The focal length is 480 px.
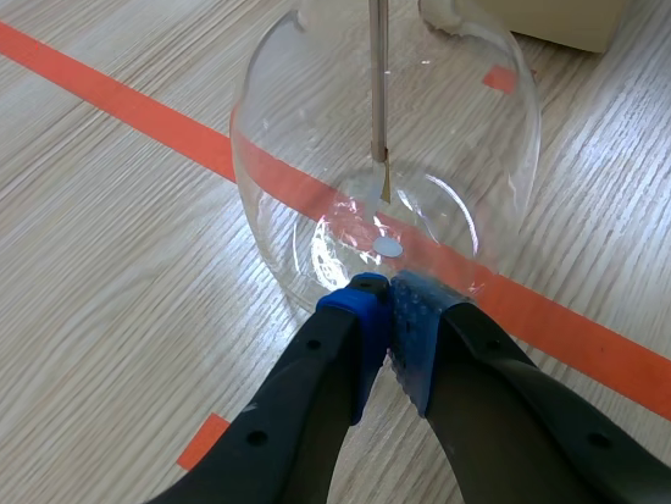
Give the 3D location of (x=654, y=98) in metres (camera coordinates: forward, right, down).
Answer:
(0.221, 0.149, -0.072)

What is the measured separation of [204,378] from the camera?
177mm

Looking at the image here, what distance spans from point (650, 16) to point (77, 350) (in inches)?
12.56

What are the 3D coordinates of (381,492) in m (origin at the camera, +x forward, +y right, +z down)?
(0.149, 0.015, 0.077)

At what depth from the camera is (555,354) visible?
0.164 m

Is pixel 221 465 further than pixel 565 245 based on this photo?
No

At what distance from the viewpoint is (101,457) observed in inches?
6.56

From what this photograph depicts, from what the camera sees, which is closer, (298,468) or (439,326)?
(298,468)

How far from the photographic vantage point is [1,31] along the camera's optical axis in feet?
1.039

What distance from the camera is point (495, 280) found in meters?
0.183

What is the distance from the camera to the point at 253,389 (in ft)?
0.565

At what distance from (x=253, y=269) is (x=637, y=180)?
6.53 inches

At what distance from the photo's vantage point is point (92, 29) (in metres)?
0.305

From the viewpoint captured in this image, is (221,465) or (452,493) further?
(452,493)

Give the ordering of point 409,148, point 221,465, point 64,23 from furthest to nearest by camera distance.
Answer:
1. point 64,23
2. point 409,148
3. point 221,465

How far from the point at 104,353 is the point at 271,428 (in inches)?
5.73

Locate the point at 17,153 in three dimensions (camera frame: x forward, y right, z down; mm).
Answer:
(255, -165, -51)

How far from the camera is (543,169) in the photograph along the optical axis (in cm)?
20.8

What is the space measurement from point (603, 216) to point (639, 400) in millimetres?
75

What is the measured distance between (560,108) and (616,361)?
124 millimetres

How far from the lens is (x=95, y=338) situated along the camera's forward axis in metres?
0.192

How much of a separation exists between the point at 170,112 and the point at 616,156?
21.7 centimetres

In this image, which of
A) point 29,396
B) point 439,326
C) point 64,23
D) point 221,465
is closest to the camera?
point 221,465
